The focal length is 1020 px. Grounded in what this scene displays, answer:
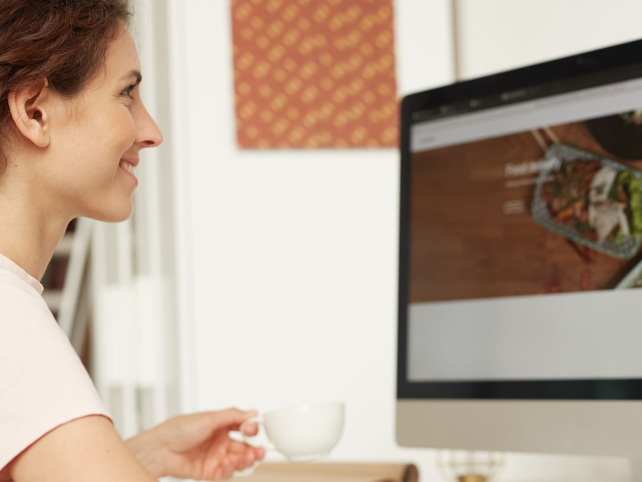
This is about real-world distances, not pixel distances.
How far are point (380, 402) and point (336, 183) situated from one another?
1.39 feet

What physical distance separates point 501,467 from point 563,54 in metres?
0.72

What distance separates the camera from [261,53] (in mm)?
1939

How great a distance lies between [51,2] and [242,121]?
100 centimetres

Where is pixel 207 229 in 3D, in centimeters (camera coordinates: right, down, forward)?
(-21, -2, 191)

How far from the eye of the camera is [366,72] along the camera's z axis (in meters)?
1.99

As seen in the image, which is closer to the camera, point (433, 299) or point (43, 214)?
point (43, 214)

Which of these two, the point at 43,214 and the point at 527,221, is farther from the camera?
the point at 527,221

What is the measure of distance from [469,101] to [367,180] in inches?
27.4

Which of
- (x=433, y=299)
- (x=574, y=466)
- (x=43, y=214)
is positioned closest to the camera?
(x=43, y=214)

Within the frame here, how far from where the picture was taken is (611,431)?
3.55 ft

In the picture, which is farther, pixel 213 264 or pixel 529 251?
pixel 213 264

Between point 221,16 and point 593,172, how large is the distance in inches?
38.9

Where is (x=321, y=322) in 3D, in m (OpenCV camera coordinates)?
(0.00, 0.15, 1.93)

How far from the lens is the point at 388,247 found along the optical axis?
197 centimetres

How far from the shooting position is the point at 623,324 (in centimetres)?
109

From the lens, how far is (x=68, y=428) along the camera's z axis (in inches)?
27.6

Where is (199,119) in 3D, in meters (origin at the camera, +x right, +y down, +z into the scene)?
(-0.22, -0.22, 1.92)

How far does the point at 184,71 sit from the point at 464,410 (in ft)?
3.11

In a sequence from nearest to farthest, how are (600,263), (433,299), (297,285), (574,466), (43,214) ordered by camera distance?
(43,214)
(600,263)
(433,299)
(574,466)
(297,285)

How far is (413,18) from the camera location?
2024mm

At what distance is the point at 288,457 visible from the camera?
4.04 ft

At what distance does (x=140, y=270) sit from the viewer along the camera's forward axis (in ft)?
7.41
